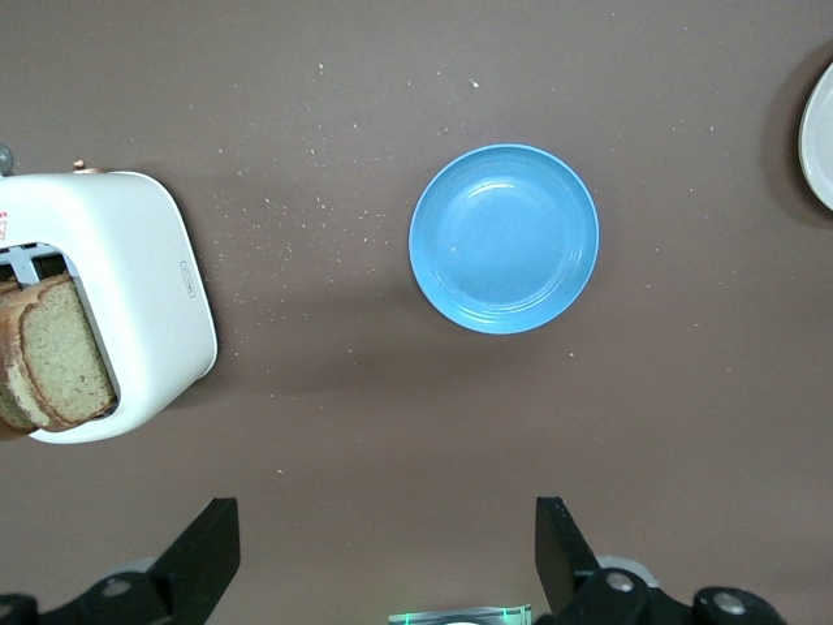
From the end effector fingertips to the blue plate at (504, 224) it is 42 centimeters.
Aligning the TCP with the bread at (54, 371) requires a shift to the left.
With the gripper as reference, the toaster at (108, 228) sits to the left.
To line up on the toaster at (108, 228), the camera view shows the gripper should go up.
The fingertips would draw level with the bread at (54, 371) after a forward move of 20 centimeters.
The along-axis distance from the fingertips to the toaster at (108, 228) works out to 24 centimeters.
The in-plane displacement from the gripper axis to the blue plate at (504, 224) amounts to 10 centimeters right and 13 centimeters up.
